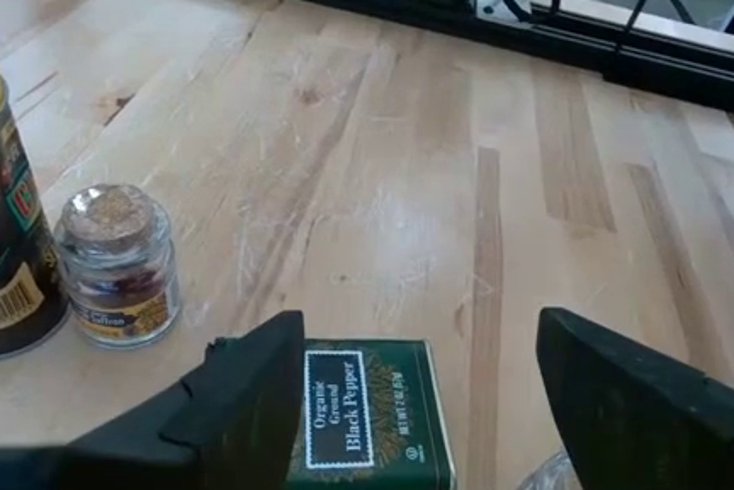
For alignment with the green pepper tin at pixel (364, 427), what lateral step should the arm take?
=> Left 0.013 m.
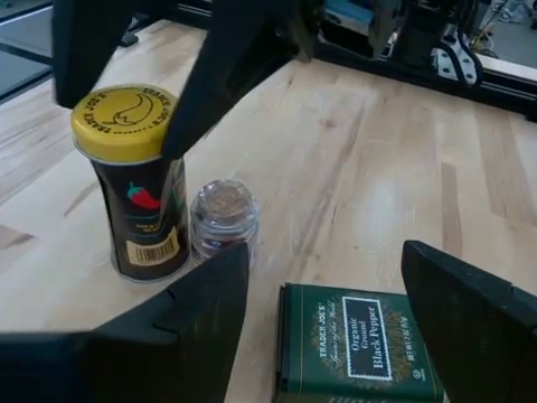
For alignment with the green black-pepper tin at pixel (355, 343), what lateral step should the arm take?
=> Right 0.021 m.
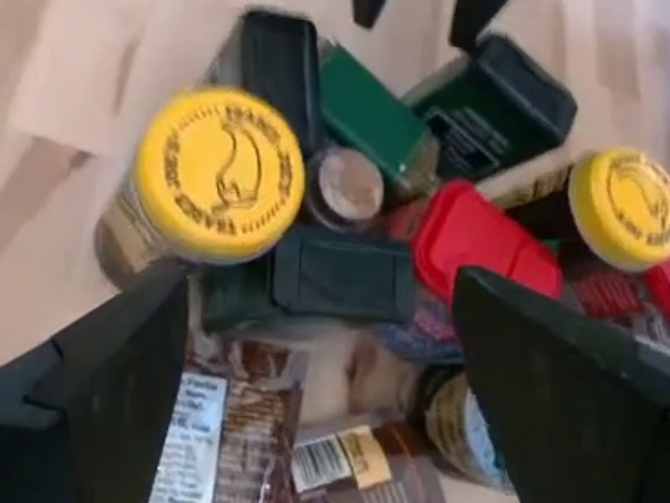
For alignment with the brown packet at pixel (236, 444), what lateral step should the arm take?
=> Left 0.025 m.
